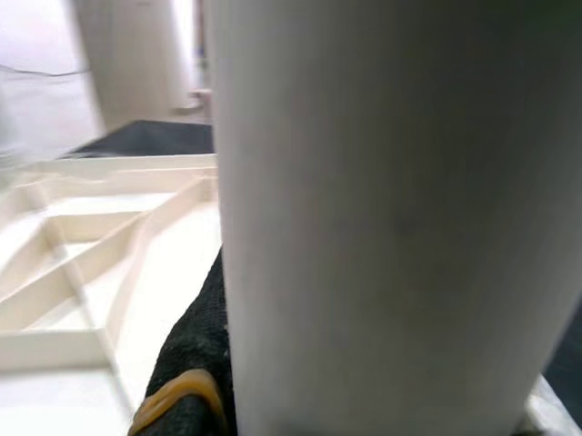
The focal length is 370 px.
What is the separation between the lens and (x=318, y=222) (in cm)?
5.3

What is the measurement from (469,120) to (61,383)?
0.25 meters

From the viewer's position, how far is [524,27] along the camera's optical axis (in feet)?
0.14

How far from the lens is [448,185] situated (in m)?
0.05

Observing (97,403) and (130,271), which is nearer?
(97,403)

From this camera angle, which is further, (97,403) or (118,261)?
(118,261)

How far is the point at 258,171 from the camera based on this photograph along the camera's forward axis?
5.5 cm

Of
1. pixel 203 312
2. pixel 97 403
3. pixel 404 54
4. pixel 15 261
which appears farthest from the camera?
pixel 15 261

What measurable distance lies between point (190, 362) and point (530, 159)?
61mm

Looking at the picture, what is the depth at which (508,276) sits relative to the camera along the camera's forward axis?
52 millimetres

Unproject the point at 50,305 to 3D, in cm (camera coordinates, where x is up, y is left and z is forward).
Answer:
(-6.6, 16.8, 25.6)

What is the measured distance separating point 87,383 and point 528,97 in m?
0.25

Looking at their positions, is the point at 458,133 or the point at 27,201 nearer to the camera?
the point at 458,133

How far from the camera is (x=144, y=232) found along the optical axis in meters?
0.33

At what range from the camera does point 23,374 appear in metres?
0.21

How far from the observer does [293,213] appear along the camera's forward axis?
54 millimetres

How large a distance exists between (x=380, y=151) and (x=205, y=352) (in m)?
0.04

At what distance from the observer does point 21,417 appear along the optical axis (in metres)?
0.20

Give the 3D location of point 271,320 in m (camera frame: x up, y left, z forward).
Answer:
(-0.018, 0.003, 0.062)

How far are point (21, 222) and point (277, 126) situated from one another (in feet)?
1.25

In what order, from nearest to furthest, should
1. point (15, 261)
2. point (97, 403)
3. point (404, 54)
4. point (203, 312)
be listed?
1. point (404, 54)
2. point (203, 312)
3. point (97, 403)
4. point (15, 261)

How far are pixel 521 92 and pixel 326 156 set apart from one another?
2.5cm

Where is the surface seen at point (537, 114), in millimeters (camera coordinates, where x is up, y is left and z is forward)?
(12, -31, 46)
